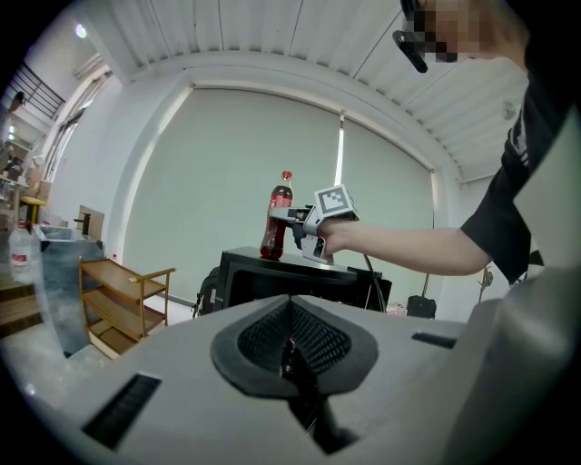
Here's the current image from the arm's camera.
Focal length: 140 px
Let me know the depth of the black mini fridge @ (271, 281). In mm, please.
601

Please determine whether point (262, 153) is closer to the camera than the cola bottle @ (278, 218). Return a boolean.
false

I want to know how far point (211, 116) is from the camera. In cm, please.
101.5

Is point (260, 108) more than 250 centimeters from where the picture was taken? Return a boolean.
false

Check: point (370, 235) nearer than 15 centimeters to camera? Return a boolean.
false

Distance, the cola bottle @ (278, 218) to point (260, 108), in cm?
149.4

